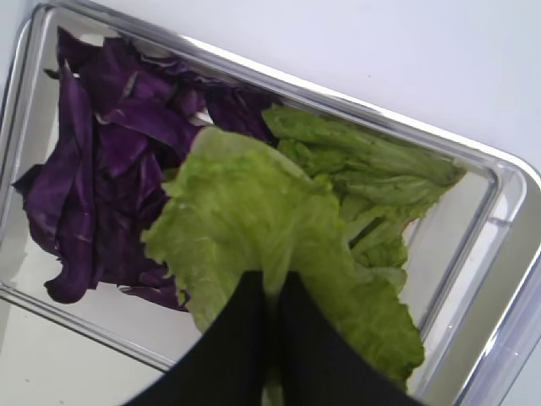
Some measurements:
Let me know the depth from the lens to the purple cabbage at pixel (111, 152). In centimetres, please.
18.3 centimetres.

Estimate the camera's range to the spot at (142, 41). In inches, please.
7.1 inches.

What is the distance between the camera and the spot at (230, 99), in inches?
7.6 inches.

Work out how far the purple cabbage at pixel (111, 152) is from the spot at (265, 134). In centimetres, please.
6.9 centimetres.

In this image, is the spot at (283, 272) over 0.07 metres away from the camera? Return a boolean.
True

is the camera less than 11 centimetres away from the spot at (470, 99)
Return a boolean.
False

